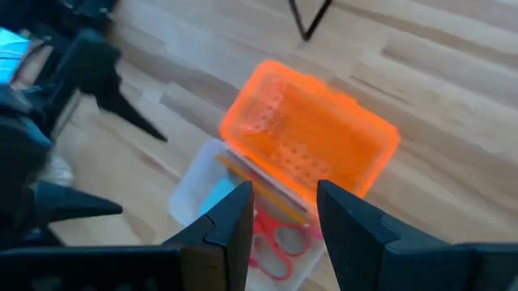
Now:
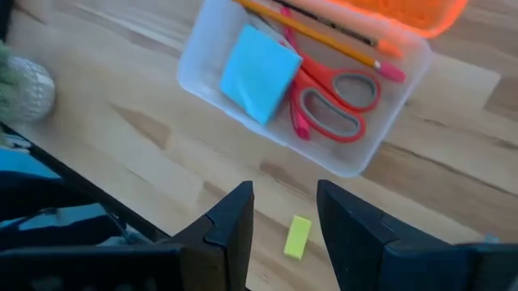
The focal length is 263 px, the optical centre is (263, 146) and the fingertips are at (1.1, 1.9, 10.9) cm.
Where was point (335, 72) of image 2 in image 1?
[278, 224]
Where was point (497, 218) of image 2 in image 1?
out of view
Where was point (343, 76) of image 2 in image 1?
[283, 229]
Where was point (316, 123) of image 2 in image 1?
[260, 263]
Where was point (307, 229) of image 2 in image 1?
out of view
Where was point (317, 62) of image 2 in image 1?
[267, 215]
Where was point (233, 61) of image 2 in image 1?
[210, 199]
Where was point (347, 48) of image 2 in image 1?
[288, 209]
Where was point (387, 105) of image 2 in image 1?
[310, 253]
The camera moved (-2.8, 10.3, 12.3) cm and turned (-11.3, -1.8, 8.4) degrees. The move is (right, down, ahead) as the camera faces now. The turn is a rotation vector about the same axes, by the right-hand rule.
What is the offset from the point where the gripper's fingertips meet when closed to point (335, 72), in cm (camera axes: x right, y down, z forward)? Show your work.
Match in image 1: (278, 224)
Lens distortion: small
Corrected for the turn = (278, 224) rotated by (11.3, 1.8, -8.4) degrees = (293, 167)
Parallax in y = 167 - 72 = 95 px
Pixels from centre = 167 - 146 = 21 px
Depth = (focal length * move down - pixels from centre * move ahead) / parallax = (263 * 10.3 - 21 * 12.3) / 95 = (2708.9 - 258.3) / 95 = 2450.6 / 95 = 25.8 cm
Right of the camera = (x - centre x) * depth / focal length = (335 - 263) * 25.8 / 263 = 7.1 cm
Down from the camera = (y - centre y) * depth / focal length = (72 - 146) * 25.8 / 263 = -7.3 cm
From the fingertips = (right, down, depth) - fingertips = (7.1, -7.3, 25.8) - (1.1, 1.9, 10.9) = (6.0, -9.2, 14.9) cm
Would closing now pinch that exact spot? no
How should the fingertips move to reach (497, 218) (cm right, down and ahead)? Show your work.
Match in image 1: out of view, so can't triangulate
Depth ~ 23.2 cm
Right of the camera ~ 20.9 cm
Down from the camera ~ 6.4 cm
From the fingertips = (right, down, depth) - fingertips = (20.9, 6.4, 23.2) - (1.1, 1.9, 10.9) = (19.8, 4.5, 12.3) cm
Would closing now pinch that exact spot? no
